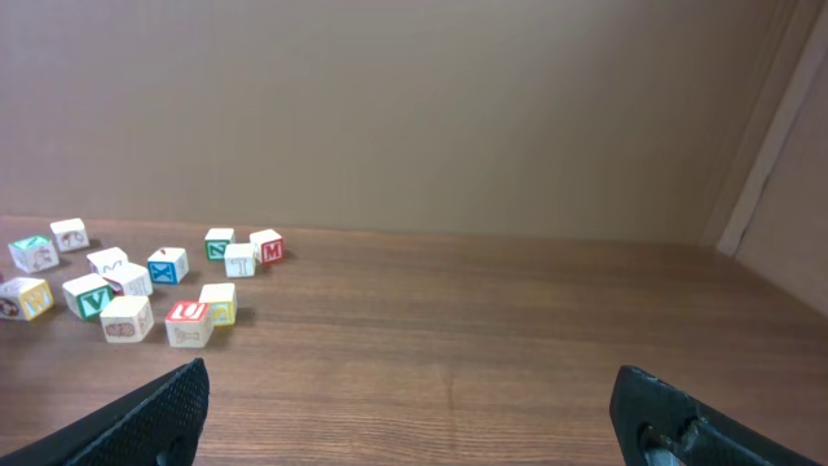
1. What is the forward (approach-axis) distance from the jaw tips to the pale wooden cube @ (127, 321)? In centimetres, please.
Approximately 22.9 cm.
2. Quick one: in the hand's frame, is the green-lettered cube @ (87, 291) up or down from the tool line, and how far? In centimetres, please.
Down 14.5 cm.
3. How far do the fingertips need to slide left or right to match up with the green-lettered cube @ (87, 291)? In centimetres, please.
Left 30.9 cm.
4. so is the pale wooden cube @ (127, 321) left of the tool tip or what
Yes.
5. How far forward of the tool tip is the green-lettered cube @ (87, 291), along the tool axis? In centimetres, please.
Approximately 26.3 cm.
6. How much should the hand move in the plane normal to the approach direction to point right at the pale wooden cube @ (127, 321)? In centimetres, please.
Left 25.2 cm, then down 15.5 cm.
